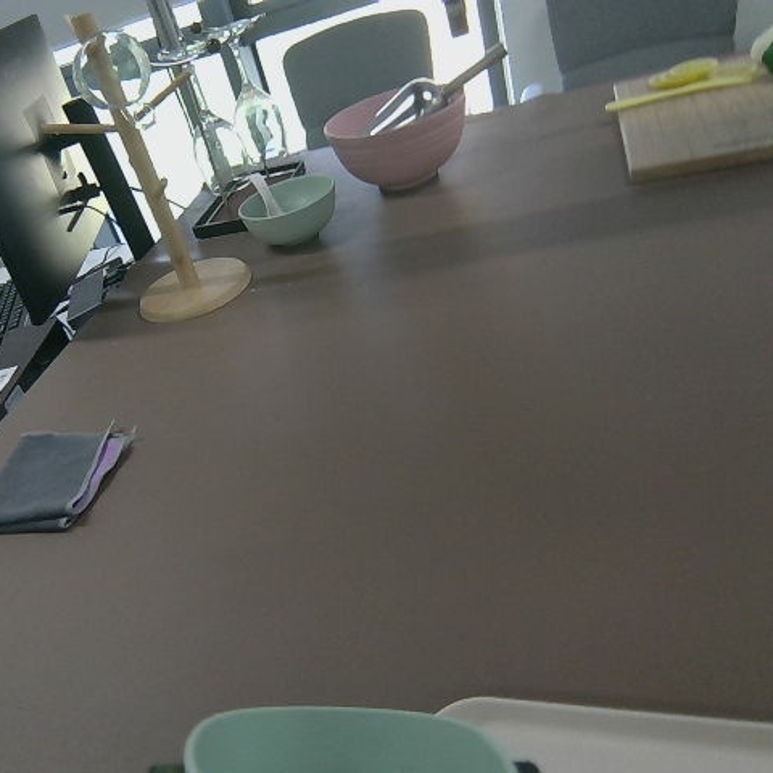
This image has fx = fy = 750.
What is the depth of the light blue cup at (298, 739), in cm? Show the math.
True size ≈ 7.6 cm
Edges: (187, 739), (490, 739)
Apparent size = 490 - 187 = 303 px
Distance = focal length × true size / apparent size = 750 × 7.6 / 303 = 18.8 cm
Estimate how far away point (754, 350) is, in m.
0.559
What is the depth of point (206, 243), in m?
1.107
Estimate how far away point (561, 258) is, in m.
0.758
